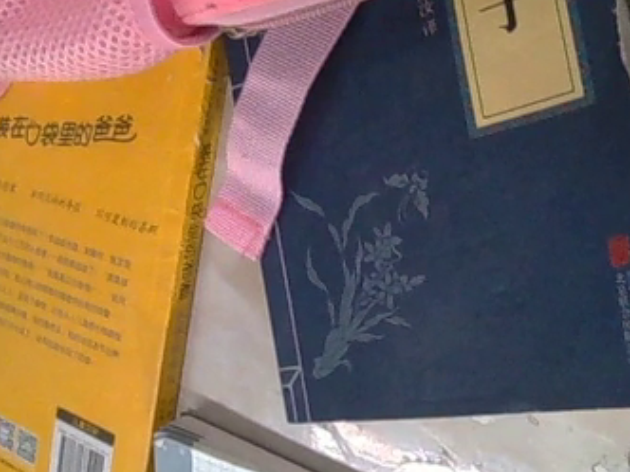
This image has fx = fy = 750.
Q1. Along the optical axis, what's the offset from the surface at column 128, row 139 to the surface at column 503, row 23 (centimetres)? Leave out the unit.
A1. -8.0

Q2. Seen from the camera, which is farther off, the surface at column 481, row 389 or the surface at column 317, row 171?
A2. surface at column 317, row 171

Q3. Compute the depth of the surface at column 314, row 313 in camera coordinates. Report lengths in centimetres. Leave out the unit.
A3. 23.8

